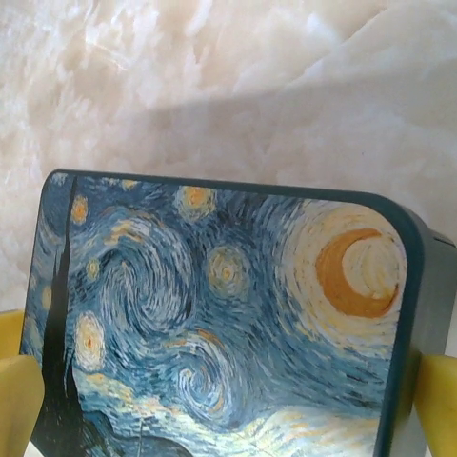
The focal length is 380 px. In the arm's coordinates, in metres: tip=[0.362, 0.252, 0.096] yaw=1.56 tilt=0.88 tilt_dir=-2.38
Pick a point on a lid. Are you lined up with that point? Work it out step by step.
Lid: at (225, 315)
Where the gripper would land if lowered straight down: (249, 367)
Offset right in the image ≈ -0.008 m
Offset up in the image ≈ 0.013 m
Image right, in the arm's axes = (cos(yaw), sin(yaw)) = (cos(1.56), sin(1.56)) = (0.011, 1.000)
Image up, in the arm's axes = (-sin(yaw), cos(yaw)) = (-1.000, 0.011)
Move = offset right * image right + offset up * image up = -0.008 * (0.011, 1.000) + 0.013 * (-1.000, 0.011) = (-0.013, -0.008) m
New position = tip + move = (0.362, 0.252) + (-0.013, -0.008) = (0.349, 0.244) m
Distance to move = sqrt((-0.013)^2 + (-0.008)^2) = 0.015 m
Lined up (within 0.02 m)? 0.015 < 0.02, so yes
